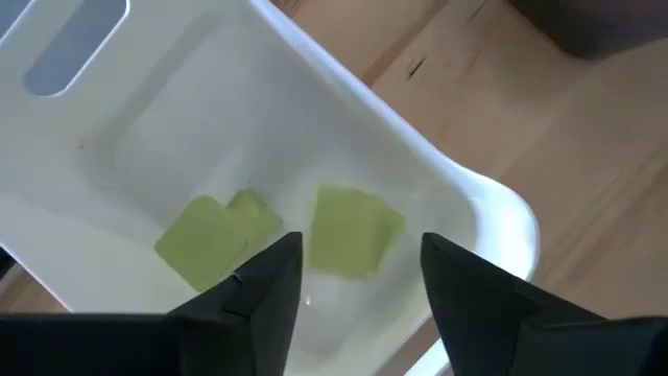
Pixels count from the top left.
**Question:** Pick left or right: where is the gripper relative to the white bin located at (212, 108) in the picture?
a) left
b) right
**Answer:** b

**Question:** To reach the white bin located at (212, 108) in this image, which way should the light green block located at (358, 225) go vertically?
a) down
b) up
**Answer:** b

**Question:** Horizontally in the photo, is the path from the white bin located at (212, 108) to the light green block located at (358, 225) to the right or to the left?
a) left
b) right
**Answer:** b

